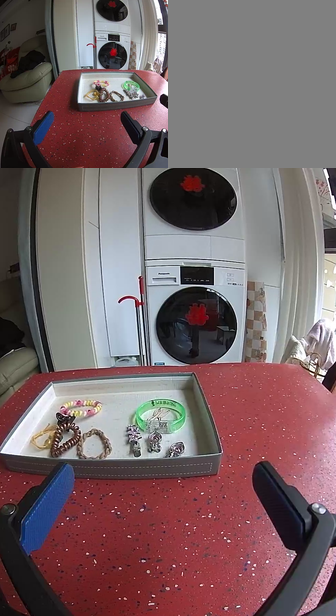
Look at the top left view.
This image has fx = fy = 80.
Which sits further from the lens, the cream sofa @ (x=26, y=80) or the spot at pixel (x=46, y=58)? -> the spot at pixel (x=46, y=58)
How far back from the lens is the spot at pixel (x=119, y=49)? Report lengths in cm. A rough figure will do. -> 111 centimetres
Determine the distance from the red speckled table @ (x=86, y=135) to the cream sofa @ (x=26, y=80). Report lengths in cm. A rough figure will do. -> 91 centimetres
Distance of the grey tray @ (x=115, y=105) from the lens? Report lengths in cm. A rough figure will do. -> 21 centimetres
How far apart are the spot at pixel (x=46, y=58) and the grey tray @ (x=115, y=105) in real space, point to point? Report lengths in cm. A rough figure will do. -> 132 centimetres
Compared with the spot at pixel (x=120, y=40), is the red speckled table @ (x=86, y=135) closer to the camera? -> yes
